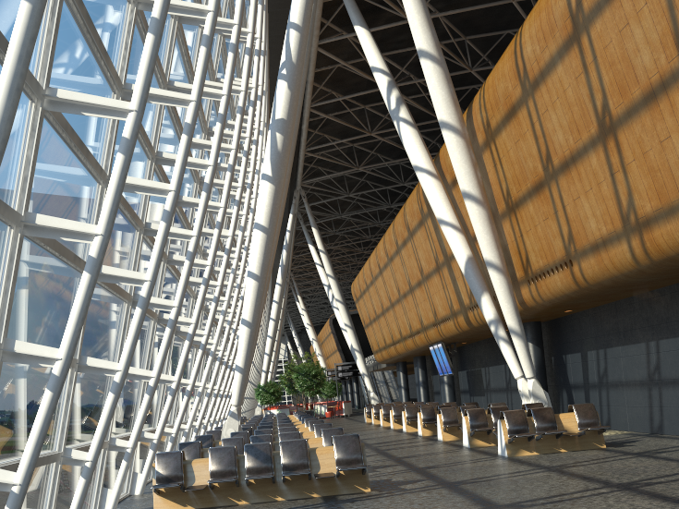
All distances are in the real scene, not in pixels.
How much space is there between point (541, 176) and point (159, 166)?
787 centimetres

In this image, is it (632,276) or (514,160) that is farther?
(514,160)

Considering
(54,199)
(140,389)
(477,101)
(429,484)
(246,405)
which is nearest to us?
(54,199)

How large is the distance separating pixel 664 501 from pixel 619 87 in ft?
22.2

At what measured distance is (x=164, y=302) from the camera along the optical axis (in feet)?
40.6

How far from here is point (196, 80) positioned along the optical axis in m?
10.2

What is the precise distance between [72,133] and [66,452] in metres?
3.73

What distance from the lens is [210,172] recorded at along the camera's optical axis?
1273cm

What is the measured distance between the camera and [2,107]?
14.5ft

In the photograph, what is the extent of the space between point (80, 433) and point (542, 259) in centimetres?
1129

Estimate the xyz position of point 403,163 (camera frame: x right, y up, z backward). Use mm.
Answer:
(4468, 6287, -59817)

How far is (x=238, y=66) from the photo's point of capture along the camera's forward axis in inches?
925

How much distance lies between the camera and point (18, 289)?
7307 mm

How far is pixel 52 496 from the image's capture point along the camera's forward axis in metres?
9.18

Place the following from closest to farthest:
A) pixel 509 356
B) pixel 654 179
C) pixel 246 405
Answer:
1. pixel 654 179
2. pixel 509 356
3. pixel 246 405

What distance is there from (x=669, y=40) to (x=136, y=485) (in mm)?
11048

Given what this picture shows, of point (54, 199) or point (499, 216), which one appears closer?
point (54, 199)

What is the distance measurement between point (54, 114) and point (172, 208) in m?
2.49

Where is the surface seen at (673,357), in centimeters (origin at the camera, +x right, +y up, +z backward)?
(672, -208, -1671)

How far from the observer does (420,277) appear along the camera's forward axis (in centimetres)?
3019

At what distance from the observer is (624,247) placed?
14463 mm

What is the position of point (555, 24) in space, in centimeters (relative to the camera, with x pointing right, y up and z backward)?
(358, 377, -1457)

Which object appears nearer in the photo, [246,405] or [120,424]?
[120,424]
